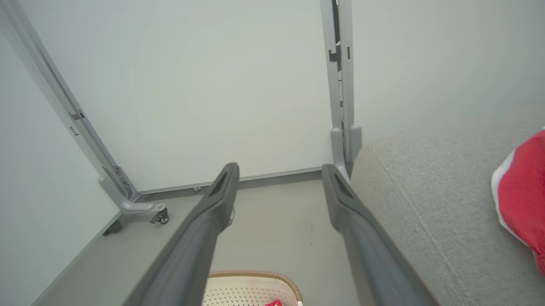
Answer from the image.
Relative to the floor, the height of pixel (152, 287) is 20.5 in.
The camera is 22.4 in above the floor.
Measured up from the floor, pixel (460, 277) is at 12.7 in.
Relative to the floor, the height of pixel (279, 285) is 5.2 in.
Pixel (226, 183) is 20.3 in above the floor.
